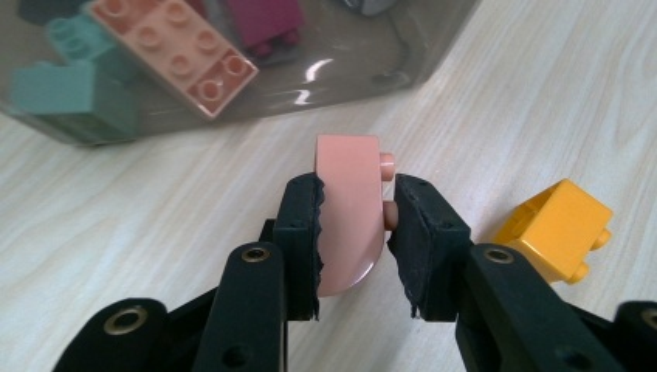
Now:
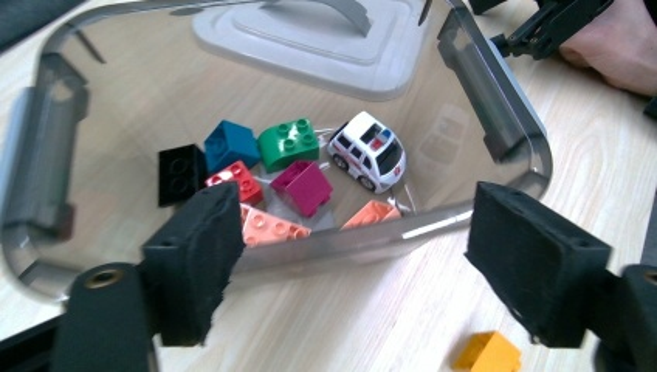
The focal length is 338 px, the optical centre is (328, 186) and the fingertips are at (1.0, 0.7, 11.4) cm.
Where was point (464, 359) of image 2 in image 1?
[505, 233]
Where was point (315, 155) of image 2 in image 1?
out of view
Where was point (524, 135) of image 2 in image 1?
out of view
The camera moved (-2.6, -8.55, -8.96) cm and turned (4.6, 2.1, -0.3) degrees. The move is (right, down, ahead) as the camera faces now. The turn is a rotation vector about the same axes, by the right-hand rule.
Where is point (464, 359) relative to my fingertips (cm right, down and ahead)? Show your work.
Same point in image 1: (505, 233)
Lens distortion: small
Without the rotation = (505, 233) rotated by (-4.6, -2.1, 0.3) degrees = (492, 261)
Disparity in y = 261 - 359 = -98 px
Pixels from centre = 261 - 186 = 75 px
Depth = (focal length × move down - pixels from centre × move ahead) / disparity = (338 × (-8.55) - 75 × (-8.96)) / (-98) = (-2889.9 - (-672)) / (-98) = -2217.9 / (-98) = 22.6 cm
Right of the camera ≈ 9.3 cm
Down from the camera ≈ 11.6 cm
Offset = (right, down, depth) - fingertips = (9.3, 11.6, 22.6) - (1.0, 0.7, 11.4) = (8.3, 10.9, 11.2) cm
Between the fingers? no
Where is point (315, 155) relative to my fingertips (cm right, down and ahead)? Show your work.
Same point in image 1: out of view, so can't triangulate
Estimated depth ≈ 28.4 cm
Right of the camera = (x - centre x) × depth / focal length = (315 - 328) × 28.4 / 338 = -1.1 cm
Down from the camera = (y - centre y) × depth / focal length = (155 - 186) × 28.4 / 338 = -2.6 cm
Offset = (right, down, depth) - fingertips = (-1.1, -2.6, 28.4) - (1.0, 0.7, 11.4) = (-2.1, -3.3, 17.0) cm
Between the fingers? no
